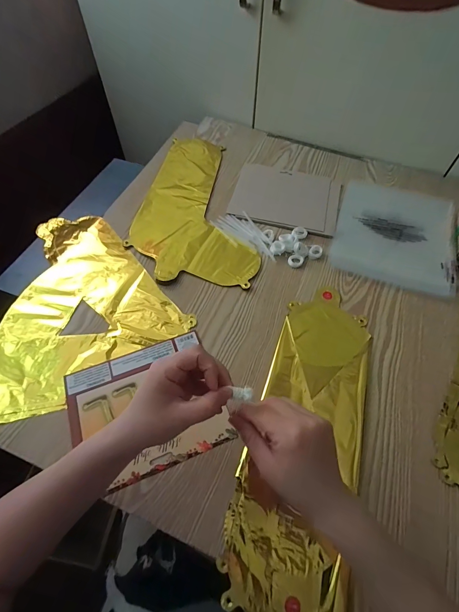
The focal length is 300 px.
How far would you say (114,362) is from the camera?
43.5 cm

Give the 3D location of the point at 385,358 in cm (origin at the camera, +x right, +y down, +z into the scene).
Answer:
(23.2, 7.8, 44.7)

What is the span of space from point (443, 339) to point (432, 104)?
0.486 meters

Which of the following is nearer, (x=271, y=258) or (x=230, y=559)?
(x=230, y=559)

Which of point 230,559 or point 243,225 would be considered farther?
point 243,225

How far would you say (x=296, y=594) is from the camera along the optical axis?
0.994 feet

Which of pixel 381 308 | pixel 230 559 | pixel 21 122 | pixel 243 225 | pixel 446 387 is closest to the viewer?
pixel 230 559

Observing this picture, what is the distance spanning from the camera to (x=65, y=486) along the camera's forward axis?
265mm

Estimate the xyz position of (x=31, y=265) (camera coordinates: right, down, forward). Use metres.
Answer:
(-0.360, -0.074, 0.547)

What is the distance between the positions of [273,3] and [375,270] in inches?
20.77

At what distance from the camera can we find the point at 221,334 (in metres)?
0.463

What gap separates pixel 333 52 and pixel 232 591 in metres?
0.873

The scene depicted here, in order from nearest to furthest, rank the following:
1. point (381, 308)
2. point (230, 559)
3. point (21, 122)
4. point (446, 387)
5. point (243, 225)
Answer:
point (230, 559)
point (446, 387)
point (381, 308)
point (243, 225)
point (21, 122)

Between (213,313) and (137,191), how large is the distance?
33.1cm

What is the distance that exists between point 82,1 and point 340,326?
994 mm

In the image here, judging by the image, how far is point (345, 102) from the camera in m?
0.650

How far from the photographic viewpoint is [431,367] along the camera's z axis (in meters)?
0.439

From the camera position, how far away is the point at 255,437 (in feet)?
0.887

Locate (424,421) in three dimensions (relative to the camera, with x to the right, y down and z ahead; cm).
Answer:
(25.9, 15.4, 40.0)

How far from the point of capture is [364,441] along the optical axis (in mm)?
386

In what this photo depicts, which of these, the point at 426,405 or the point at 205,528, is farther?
the point at 426,405

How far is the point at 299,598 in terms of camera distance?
0.988ft

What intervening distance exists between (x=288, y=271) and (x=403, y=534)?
37.9 centimetres
